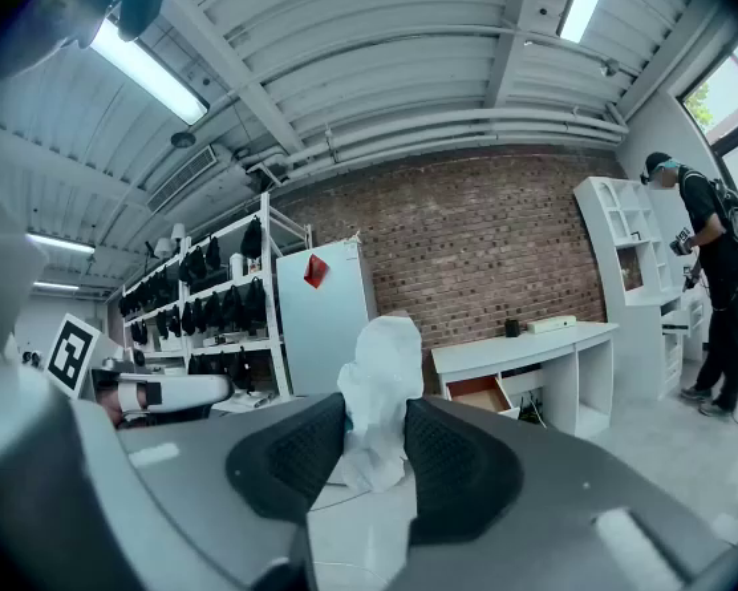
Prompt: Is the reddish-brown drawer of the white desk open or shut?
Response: The drawer is pulled open.

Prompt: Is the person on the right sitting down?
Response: No, the person on the right is standing.

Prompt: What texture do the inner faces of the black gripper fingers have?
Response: A fine, bumpy grid texture

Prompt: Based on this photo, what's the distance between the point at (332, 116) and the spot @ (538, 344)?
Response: 2.44m

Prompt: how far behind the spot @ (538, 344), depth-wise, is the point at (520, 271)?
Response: 0.46m

